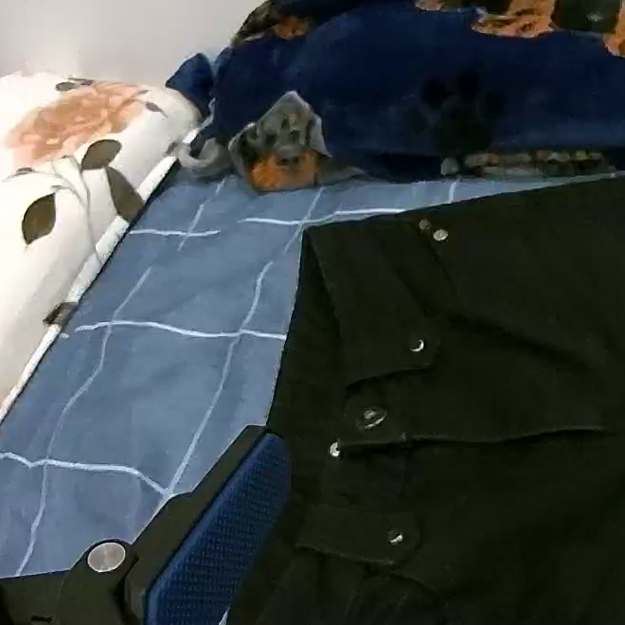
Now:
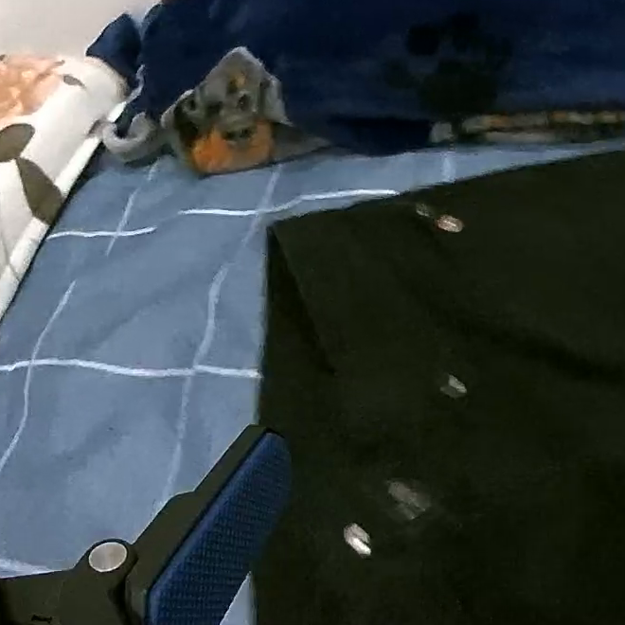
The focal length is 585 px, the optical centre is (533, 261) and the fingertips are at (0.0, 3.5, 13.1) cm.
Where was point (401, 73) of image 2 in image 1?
[418, 118]
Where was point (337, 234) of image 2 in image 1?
[358, 242]
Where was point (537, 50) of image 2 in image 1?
[523, 102]
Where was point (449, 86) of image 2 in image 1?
[454, 129]
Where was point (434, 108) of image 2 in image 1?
[443, 147]
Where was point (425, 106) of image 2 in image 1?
[436, 145]
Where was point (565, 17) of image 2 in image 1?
[547, 74]
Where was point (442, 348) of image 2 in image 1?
[434, 339]
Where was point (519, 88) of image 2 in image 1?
[509, 133]
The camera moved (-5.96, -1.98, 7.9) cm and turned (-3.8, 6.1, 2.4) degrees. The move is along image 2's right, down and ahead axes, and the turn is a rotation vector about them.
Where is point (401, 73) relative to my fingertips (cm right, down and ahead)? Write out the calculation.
Match in image 1: (418, 118)
Lens distortion: noticeable, but triangulation still works here
With the camera's turn undone = (418, 118) rotated by (3.8, -6.1, -2.4) degrees = (342, 78)
Disparity in x = 342 - 401 = -59 px
Pixels from centre = 342 - 533 = -191 px
Depth = (focal length * move right - pixels from centre * move ahead) / disparity = (585 * (-5.96) - (-191) * 7.9) / (-59) = (-3486.6 - (-1508.9)) / (-59) = -1977.7 / (-59) = 33.5 cm
Right of the camera ≈ -8.0 cm
Down from the camera ≈ -11.4 cm
From the fingertips = (right, down, depth) - fingertips = (-8.0, -11.4, 33.5) - (0.0, 3.5, 13.1) = (-8.0, -14.9, 20.4) cm
Is that point where the fingertips would close? no
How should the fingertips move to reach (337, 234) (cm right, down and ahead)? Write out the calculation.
Match in image 1: (358, 242)
Lens distortion: small
With the camera's turn undone = (358, 242) rotated by (3.8, -6.1, -2.4) degrees = (285, 211)
Disparity in x = 285 - 337 = -52 px
Pixels from centre = 285 - 533 = -248 px
Depth = (focal length * move right - pixels from centre * move ahead) / disparity = (585 * (-5.96) - (-248) * 7.9) / (-52) = (-3486.6 - (-1959.2)) / (-52) = -1527.4 / (-52) = 29.4 cm
Right of the camera ≈ -10.2 cm
Down from the camera ≈ -1.4 cm
From the fingertips = (right, down, depth) - fingertips = (-10.2, -1.4, 29.4) - (0.0, 3.5, 13.1) = (-10.2, -4.9, 16.3) cm
Is that point where the fingertips would close? no
